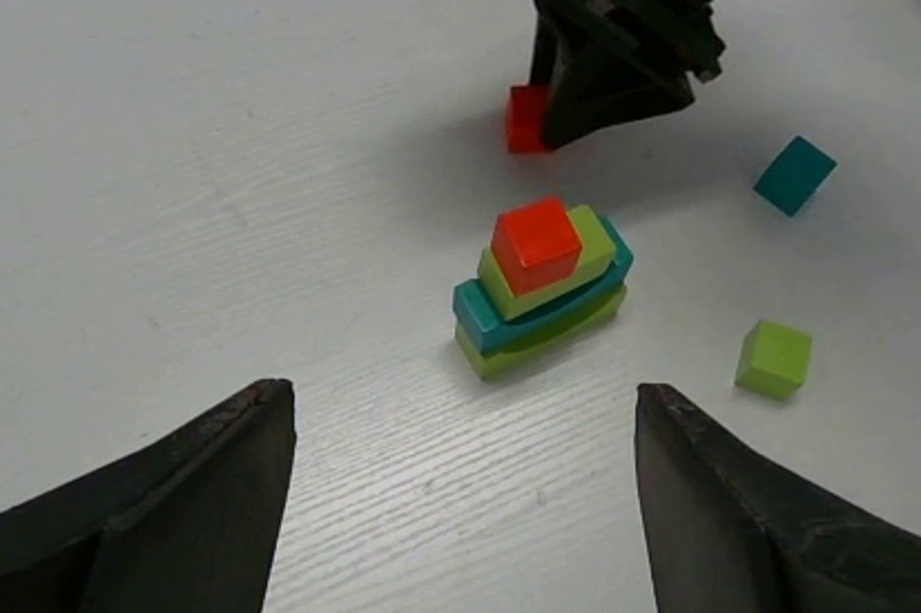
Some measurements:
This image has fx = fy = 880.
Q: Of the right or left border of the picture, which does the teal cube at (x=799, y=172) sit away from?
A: left
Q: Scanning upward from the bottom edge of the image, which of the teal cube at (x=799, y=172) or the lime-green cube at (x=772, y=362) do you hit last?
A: the teal cube
